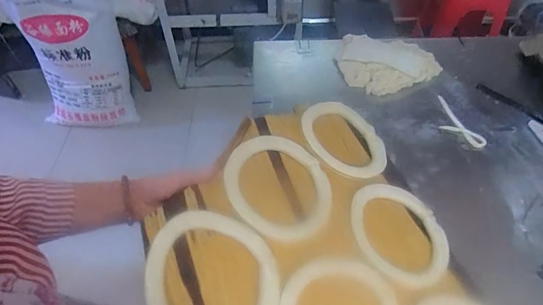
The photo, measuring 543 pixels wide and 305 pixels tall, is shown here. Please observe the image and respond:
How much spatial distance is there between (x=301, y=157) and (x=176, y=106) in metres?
1.696

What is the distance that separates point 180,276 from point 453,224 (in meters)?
0.465

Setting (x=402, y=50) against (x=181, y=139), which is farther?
(x=181, y=139)

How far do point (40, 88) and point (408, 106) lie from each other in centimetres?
197.0

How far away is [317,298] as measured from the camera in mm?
448

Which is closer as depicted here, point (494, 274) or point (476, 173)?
point (494, 274)

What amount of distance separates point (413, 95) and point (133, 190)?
0.630m

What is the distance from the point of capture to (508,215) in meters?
0.631

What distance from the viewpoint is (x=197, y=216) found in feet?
1.516

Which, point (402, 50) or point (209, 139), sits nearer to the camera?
point (402, 50)

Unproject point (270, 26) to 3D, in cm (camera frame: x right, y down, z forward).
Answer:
(-0.3, -63.8, 184.8)

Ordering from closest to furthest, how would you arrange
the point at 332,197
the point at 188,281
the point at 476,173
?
1. the point at 188,281
2. the point at 332,197
3. the point at 476,173

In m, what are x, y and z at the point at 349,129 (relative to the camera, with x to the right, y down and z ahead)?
(0.143, -0.043, 0.672)

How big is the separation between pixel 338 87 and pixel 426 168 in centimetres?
29.6

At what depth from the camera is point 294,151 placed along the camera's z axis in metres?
0.582

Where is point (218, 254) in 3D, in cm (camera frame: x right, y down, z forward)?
(-6.6, 12.6, 45.1)

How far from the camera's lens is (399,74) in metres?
0.828

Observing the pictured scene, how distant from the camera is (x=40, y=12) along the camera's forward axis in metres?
1.457

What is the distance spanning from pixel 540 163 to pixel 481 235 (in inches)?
8.65

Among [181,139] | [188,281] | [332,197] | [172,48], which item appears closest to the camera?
[188,281]

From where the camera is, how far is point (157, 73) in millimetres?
2091

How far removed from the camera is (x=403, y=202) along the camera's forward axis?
58.9 centimetres

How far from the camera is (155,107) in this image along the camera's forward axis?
215.0cm
